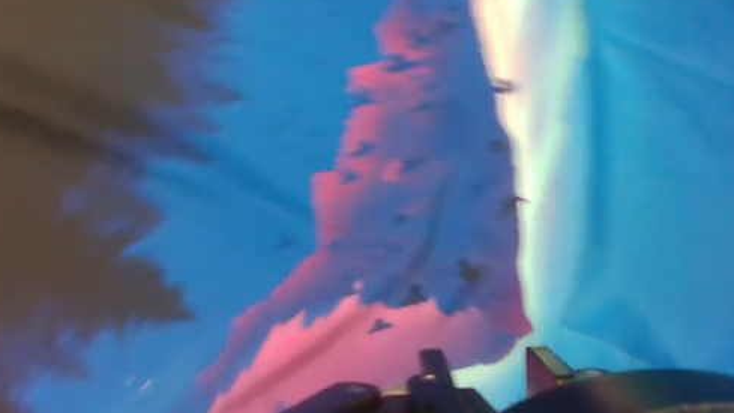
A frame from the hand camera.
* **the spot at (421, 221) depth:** 15.5 in
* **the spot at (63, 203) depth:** 14.5 in
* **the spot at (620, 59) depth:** 17.9 in
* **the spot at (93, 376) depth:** 13.5 in
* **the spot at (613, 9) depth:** 18.5 in
